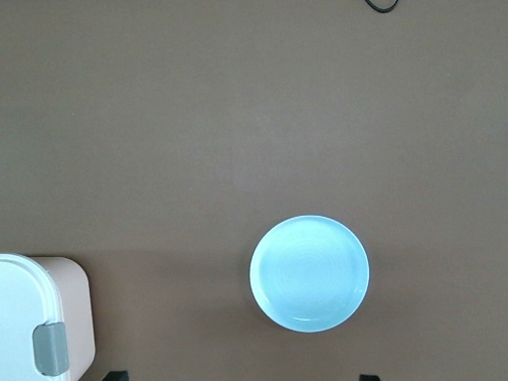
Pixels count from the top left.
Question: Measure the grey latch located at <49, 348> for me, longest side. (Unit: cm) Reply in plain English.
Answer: A ruler laid along the grey latch located at <49, 348> would read about 6.7 cm.

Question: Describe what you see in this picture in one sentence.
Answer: A light blue plate sits on a plain brownish-grey surface, with a white container that has a grey latch partly in view at the lower left and a bit of black cable at the top edge.

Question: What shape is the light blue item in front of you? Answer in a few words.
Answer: Round, like a disc

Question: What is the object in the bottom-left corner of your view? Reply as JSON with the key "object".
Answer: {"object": "white container with a grey latch"}

